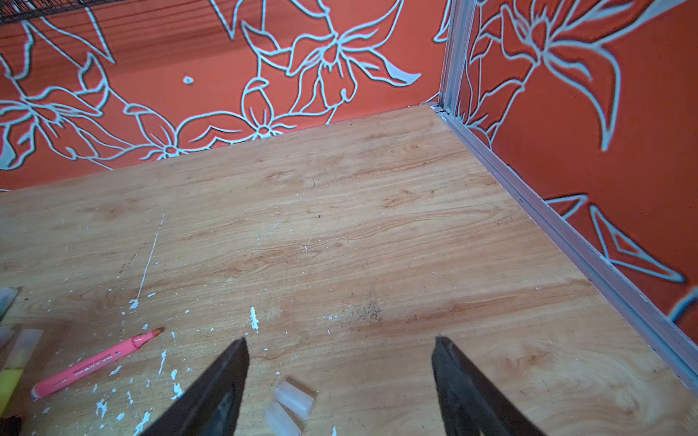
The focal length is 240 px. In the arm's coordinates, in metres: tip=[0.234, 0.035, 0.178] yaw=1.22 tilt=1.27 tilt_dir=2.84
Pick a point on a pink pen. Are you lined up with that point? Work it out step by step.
Pink pen: at (61, 382)
Going straight down, the gripper lands at: (370, 419)
Error right in the image ≈ -0.325 m
Error up in the image ≈ 0.035 m
Image right, in the arm's axes = (cos(yaw), sin(yaw)) = (cos(1.22), sin(1.22)) = (0.344, 0.939)
Image up, in the arm's axes = (-sin(yaw), cos(yaw)) = (-0.939, 0.344)
Move = error right × image right + error up × image up = -0.325 × (0.344, 0.939) + 0.035 × (-0.939, 0.344) = (-0.145, -0.293) m
New position = tip + move = (0.234, 0.035) + (-0.145, -0.293) = (0.089, -0.258) m
Length of the move = √((-0.145)² + (-0.293)²) = 0.327 m
Lined up (within 0.02 m)? 0.327 ≥ 0.02, so no
